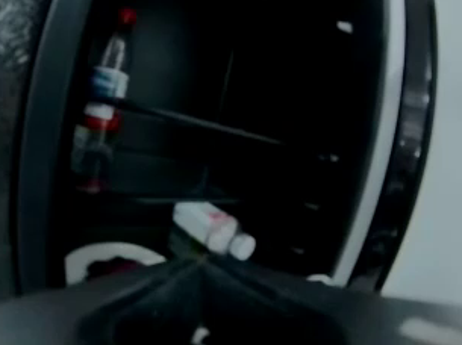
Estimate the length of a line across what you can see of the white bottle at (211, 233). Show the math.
Actual size ≈ 6.7 cm
Endpoints: (204, 245), (224, 213)
Size in pixels = √((224 − 204)² + (245 − 213)²) = 38 px
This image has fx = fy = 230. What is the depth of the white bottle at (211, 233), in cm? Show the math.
Depth = focal length × actual size ÷ size in pixels = 230 × 6.7 ÷ 38 = 40.6 cm
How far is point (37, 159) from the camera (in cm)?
9.0
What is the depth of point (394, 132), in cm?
23.6
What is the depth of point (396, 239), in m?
0.221
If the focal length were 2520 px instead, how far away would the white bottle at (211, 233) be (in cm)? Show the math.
Depth = focal length × actual size ÷ size in pixels = 2520 × 6.7 ÷ 38 = 444.3 cm
